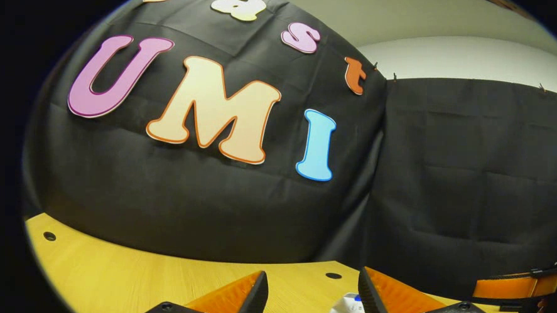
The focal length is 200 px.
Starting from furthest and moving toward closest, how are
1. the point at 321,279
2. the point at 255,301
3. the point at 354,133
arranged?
the point at 354,133, the point at 321,279, the point at 255,301

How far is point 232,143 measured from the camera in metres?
0.56

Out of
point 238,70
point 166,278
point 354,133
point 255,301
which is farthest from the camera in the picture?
point 354,133

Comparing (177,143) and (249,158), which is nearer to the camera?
(177,143)

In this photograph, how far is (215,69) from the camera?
0.54 meters

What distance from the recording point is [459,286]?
0.41 m

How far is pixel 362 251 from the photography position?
789mm

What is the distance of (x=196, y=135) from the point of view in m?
0.51

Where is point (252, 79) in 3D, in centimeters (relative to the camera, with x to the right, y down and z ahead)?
(-9.3, -28.3, 60.6)

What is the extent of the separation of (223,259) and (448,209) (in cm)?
90.6

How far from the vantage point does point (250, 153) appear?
0.58 metres

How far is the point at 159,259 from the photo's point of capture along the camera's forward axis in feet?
1.30

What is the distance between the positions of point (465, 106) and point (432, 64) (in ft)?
2.10

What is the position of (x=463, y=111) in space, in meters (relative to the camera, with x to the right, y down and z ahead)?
(0.880, -0.312, 0.668)

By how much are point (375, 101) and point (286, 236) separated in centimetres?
89.2

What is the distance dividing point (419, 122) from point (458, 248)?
0.73 metres

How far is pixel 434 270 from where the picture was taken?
528mm

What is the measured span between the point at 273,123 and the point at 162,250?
1.764 feet

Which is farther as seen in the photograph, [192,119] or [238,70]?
[238,70]

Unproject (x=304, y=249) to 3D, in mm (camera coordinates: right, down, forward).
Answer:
(87, 383, 657)

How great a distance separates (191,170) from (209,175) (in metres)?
0.05

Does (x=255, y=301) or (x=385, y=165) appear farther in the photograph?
(x=385, y=165)

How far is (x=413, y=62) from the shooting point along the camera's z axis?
114.2cm
